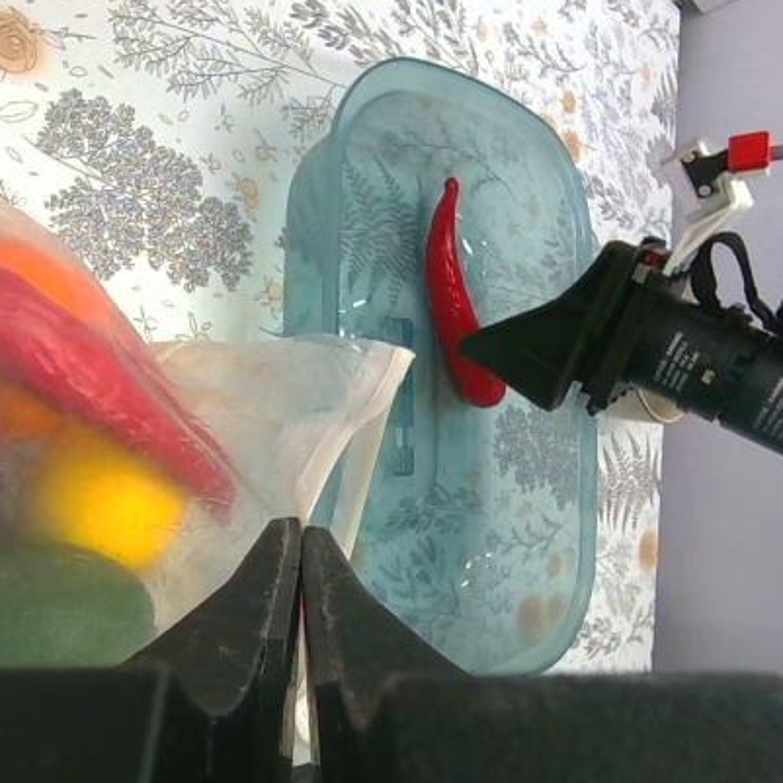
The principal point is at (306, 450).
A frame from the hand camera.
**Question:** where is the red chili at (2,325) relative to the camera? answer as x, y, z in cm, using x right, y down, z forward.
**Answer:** (-9.9, -4.1, 24.9)

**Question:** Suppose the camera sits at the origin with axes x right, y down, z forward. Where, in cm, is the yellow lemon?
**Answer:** (-7.4, 1.8, 27.6)

